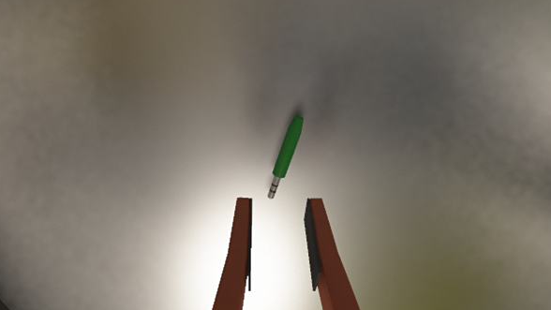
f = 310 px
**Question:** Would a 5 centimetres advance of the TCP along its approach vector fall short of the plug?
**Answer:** no

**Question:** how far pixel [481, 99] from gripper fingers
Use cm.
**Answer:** approx. 12.1 centimetres

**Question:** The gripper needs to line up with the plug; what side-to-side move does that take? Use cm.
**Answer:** right 0.4 centimetres

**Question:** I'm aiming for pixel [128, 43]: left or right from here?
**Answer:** left

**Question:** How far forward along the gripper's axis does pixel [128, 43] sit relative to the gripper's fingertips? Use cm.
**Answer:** approx. 4.9 centimetres

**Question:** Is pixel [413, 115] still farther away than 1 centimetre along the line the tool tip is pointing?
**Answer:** yes

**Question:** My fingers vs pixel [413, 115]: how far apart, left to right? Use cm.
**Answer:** right 6.8 centimetres

